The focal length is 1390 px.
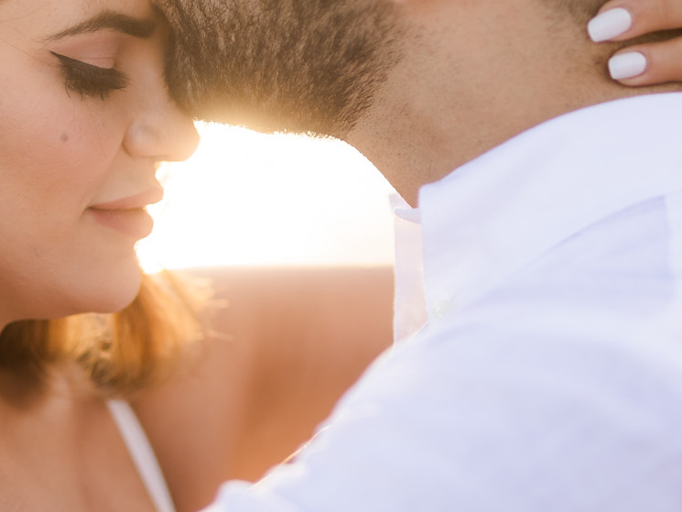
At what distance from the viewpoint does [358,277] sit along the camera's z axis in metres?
3.37

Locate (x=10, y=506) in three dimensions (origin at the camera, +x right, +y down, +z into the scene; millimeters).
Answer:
(-588, 442, 2469)

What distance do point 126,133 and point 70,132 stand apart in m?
0.12

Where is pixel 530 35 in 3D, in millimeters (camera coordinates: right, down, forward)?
(275, -323, 2025)

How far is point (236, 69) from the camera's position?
7.35 feet

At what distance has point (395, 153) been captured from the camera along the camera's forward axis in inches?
86.2

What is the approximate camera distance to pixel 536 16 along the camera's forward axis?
2015 millimetres

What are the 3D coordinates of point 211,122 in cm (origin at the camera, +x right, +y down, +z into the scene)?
(-22, -23, 236)

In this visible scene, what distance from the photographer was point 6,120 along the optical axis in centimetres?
232

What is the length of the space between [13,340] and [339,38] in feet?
3.67

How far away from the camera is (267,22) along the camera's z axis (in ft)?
7.11

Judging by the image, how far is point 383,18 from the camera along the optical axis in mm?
2083

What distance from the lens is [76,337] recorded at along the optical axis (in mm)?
2946

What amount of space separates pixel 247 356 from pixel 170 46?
100 cm

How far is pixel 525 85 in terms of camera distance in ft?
6.67
